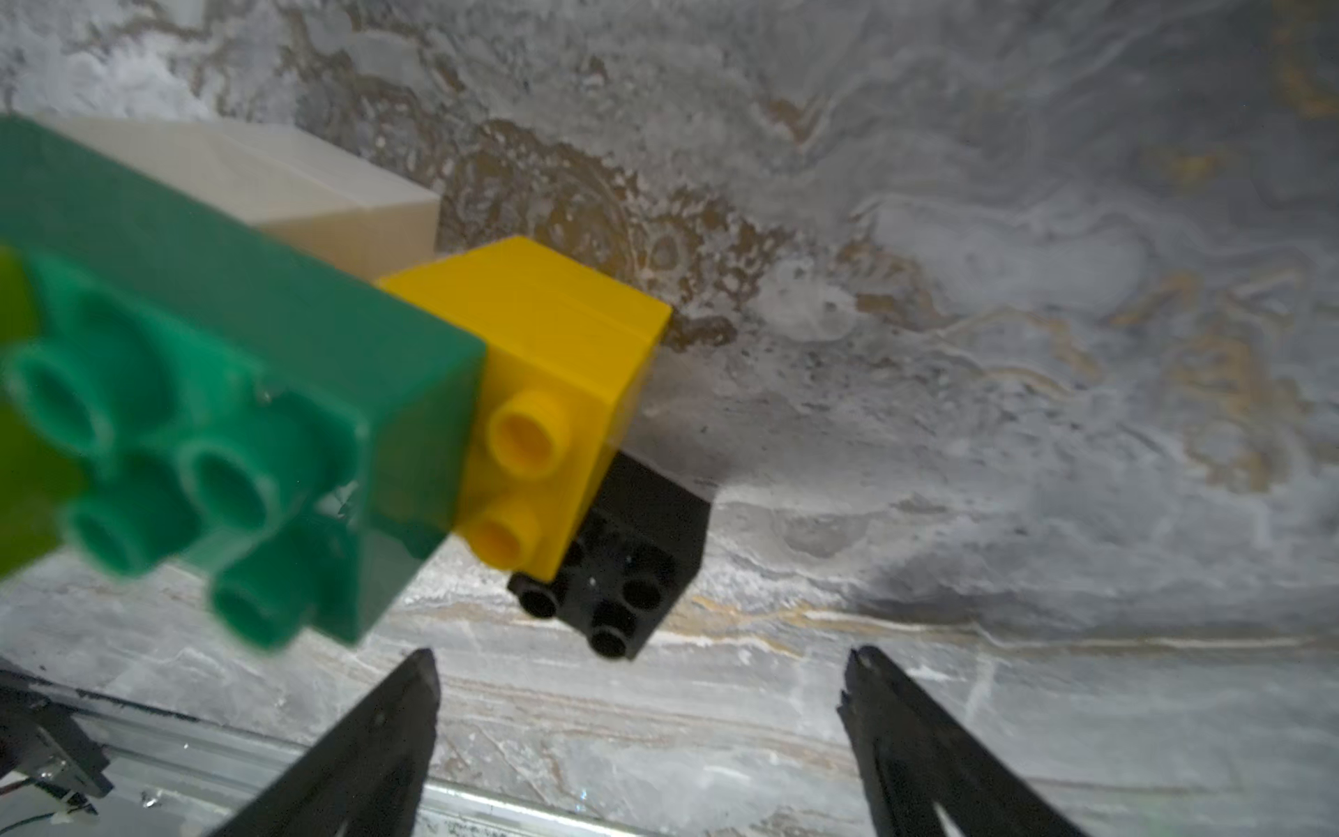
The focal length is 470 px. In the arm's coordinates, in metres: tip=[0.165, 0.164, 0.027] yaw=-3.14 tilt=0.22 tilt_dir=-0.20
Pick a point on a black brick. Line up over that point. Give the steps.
Black brick: pixel (624, 572)
Going straight down, the gripper lands at: (655, 662)
Offset right in the image ≈ -0.006 m
Offset up in the image ≈ 0.022 m
Image right, in the arm's axes = (cos(yaw), sin(yaw)) = (cos(-3.14), sin(-3.14)) = (-1.000, -0.002)
Image up, in the arm's axes = (-sin(yaw), cos(yaw)) = (0.002, -1.000)
Move = offset right × image right + offset up × image up = -0.006 × (-1.000, -0.002) + 0.022 × (0.002, -1.000) = (0.006, -0.022) m
New position = tip + move = (0.165, 0.164) + (0.006, -0.022) = (0.171, 0.142) m
Length of the move = √(0.006² + (-0.022)²) = 0.023 m
Lined up already (within 0.02 m)? 0.023 ≥ 0.02, so no
